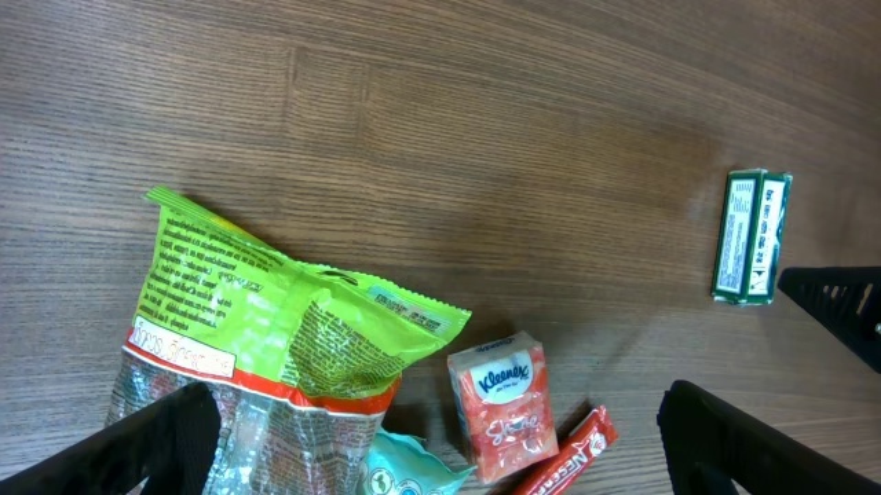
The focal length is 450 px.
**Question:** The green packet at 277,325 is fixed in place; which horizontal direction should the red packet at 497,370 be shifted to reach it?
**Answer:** left

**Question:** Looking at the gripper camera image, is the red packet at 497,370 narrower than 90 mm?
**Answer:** yep

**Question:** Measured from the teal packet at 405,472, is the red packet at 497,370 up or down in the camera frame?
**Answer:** up

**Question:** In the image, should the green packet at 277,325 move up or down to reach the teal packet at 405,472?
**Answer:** down

